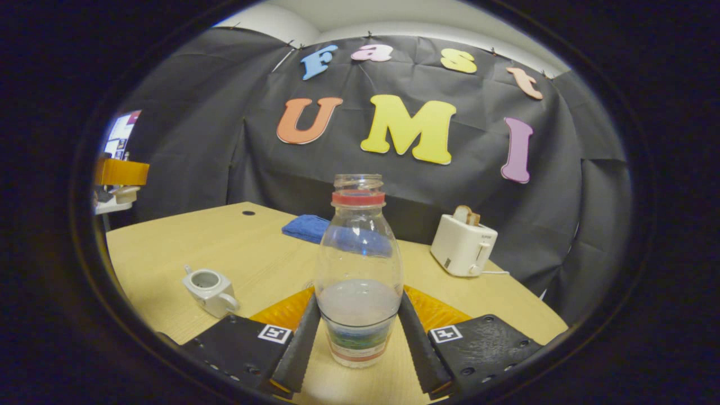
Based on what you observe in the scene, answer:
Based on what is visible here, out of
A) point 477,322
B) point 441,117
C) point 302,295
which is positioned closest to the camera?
point 477,322

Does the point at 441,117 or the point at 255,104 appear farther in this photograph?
the point at 255,104

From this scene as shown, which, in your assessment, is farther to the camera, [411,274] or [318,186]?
[318,186]

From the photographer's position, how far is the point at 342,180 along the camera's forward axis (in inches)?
4.03

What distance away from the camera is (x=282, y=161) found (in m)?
0.847

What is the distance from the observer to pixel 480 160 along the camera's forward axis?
0.566 meters

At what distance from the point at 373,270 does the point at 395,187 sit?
624 mm

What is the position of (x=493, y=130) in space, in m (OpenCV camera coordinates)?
(0.541, -0.357, 0.531)

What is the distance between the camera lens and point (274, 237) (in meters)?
0.477

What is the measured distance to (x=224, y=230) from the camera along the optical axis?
0.428 meters

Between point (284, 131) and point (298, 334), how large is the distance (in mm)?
1031

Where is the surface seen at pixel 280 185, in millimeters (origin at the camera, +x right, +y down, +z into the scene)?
(-413, -121, 857)

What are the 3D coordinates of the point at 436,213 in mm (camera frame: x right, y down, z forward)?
(289, 30, 657)

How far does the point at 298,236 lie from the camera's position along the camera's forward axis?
1.651ft

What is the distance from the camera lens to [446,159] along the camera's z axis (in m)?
0.620

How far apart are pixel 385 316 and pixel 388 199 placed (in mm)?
624

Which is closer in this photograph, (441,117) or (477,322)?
(477,322)

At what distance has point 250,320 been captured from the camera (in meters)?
0.064

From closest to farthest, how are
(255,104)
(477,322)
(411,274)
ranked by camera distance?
(477,322) → (411,274) → (255,104)

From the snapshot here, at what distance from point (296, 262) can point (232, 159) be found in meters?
1.076

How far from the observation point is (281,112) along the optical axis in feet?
2.841

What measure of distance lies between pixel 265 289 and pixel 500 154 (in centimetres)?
85.6

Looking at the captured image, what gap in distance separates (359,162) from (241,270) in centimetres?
61.8
